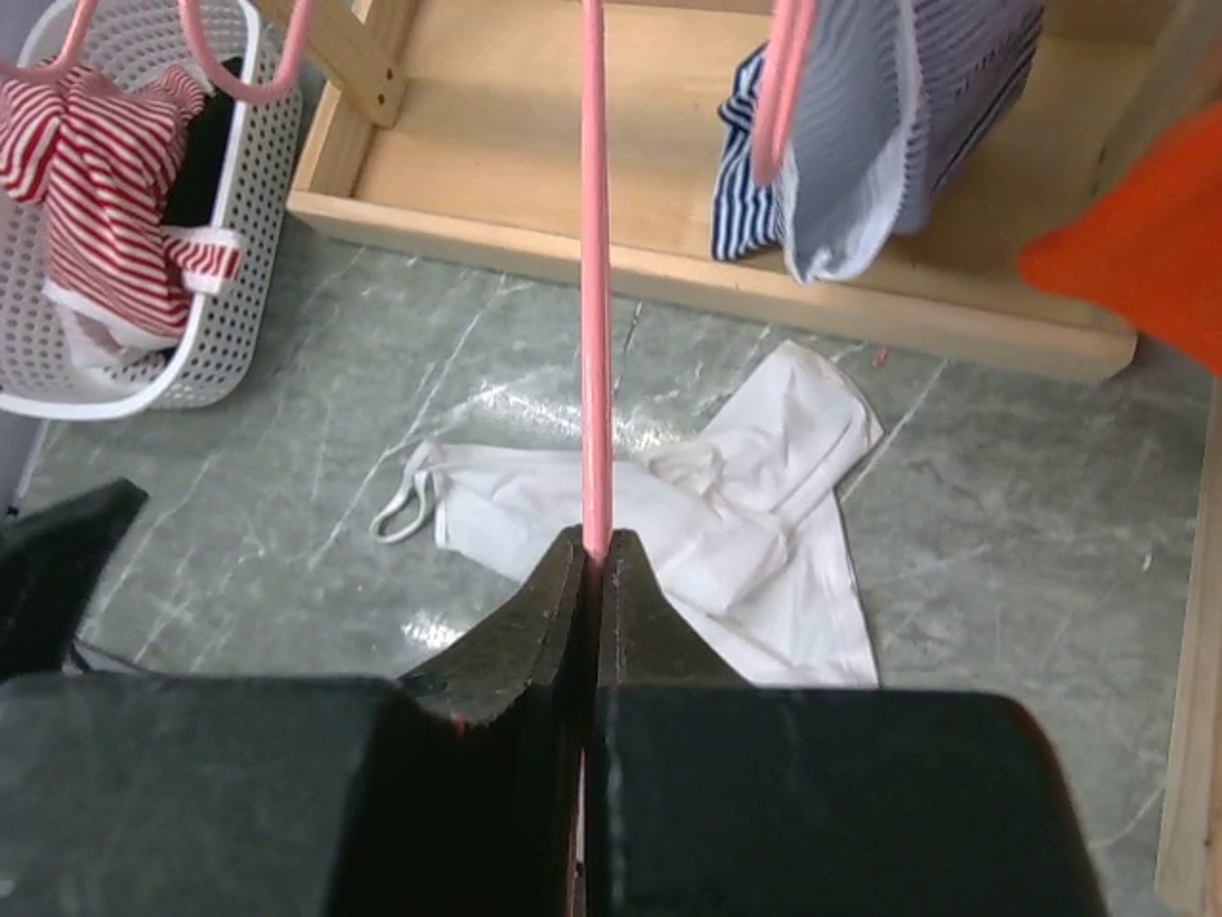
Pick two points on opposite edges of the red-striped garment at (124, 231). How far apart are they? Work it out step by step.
Physical size ≈ 19.3 cm
Edge pixels: (85, 66), (153, 349)
Apparent size = √((153 - 85)² + (349 - 66)²) = 291 px
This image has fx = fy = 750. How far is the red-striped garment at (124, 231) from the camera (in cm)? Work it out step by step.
Distance from the camera = focal length × physical size / apparent size = 750 × 19.3 / 291 = 49.7 cm
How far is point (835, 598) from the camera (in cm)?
45.7
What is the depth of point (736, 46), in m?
0.535
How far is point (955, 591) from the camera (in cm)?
44.8
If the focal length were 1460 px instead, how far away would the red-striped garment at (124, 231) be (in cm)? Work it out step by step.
Distance from the camera = focal length × physical size / apparent size = 1460 × 19.3 / 291 = 96.8 cm
